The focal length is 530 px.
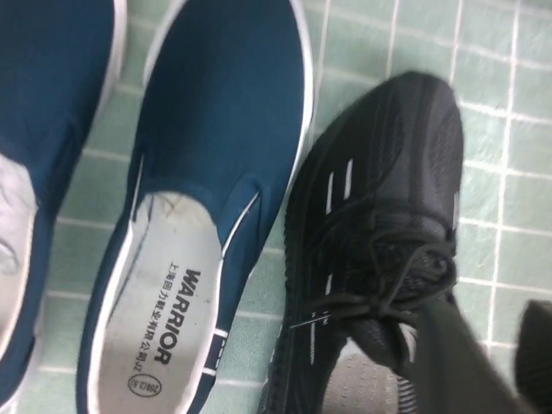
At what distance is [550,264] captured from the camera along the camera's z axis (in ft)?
1.23

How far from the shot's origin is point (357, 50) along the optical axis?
35.5 cm

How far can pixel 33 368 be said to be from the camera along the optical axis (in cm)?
28.8

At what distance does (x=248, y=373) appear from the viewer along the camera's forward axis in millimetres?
318

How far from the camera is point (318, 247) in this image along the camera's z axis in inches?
11.35

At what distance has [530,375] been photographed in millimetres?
111

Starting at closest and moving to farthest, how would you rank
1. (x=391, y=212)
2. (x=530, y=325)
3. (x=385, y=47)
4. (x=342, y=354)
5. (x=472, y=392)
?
1. (x=472, y=392)
2. (x=530, y=325)
3. (x=342, y=354)
4. (x=391, y=212)
5. (x=385, y=47)

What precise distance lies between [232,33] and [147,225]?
110 mm

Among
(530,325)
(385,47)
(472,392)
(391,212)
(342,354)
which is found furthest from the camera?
(385,47)

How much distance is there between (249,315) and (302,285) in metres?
0.05

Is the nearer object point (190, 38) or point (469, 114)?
point (190, 38)

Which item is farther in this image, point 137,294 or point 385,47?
point 385,47

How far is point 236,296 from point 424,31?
231 millimetres

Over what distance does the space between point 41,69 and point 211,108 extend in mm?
75

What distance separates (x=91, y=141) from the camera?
1.009 ft

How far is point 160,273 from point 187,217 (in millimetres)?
33

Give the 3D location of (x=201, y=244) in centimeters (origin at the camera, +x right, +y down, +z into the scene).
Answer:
(-4.1, 2.0, 29.3)

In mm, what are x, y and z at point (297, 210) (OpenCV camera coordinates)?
(12, 2, 311)

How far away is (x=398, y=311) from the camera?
0.794ft

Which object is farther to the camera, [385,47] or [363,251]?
[385,47]

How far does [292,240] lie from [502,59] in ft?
0.69

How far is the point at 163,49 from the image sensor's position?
0.28 meters

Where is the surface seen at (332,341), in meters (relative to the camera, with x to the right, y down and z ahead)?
(0.025, 0.060, 0.238)
